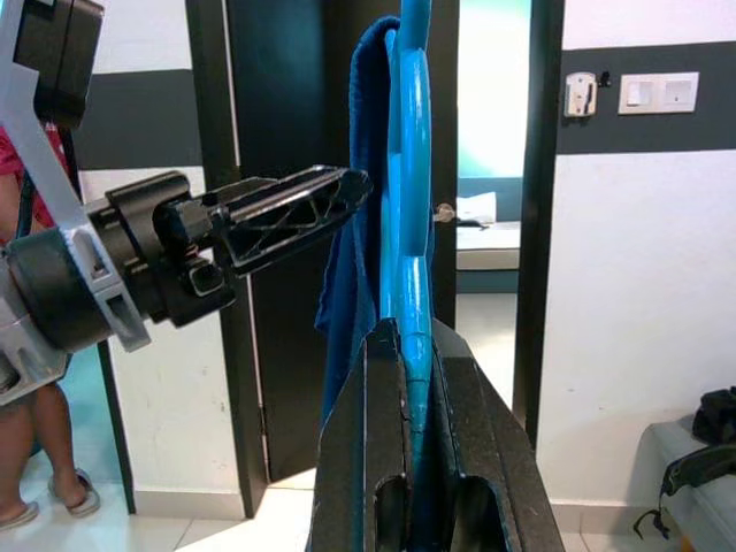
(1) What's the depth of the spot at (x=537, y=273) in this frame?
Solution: Approx. 102.7 cm.
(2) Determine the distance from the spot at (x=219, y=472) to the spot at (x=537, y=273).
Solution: Approx. 96.3 cm.
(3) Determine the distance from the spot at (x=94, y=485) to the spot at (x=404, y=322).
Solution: Approx. 171.5 cm.
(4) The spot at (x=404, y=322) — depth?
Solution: Approx. 8.6 cm.
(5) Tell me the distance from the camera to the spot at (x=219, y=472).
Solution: Approx. 123.5 cm.
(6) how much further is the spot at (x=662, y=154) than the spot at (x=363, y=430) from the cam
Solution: Approx. 87.2 cm.
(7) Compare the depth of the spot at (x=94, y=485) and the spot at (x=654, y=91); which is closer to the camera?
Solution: The spot at (x=654, y=91).
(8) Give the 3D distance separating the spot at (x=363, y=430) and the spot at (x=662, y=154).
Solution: Approx. 109.1 cm.
